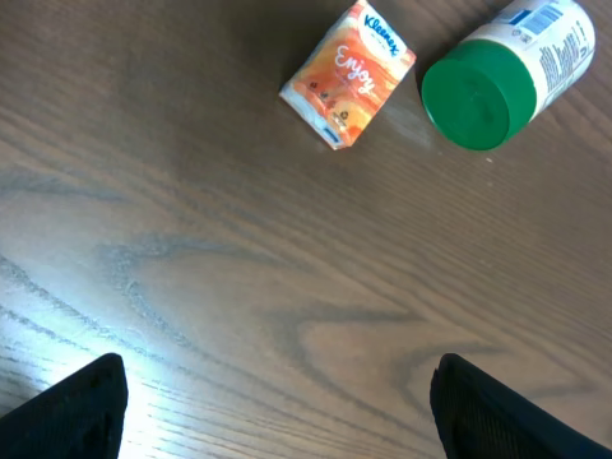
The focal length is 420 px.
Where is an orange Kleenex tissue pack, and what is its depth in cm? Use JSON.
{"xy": [338, 91], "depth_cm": 23.7}
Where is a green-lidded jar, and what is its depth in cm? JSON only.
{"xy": [517, 64], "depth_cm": 23.1}
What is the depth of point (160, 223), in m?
0.24
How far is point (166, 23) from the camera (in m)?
0.24
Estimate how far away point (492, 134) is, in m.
0.25
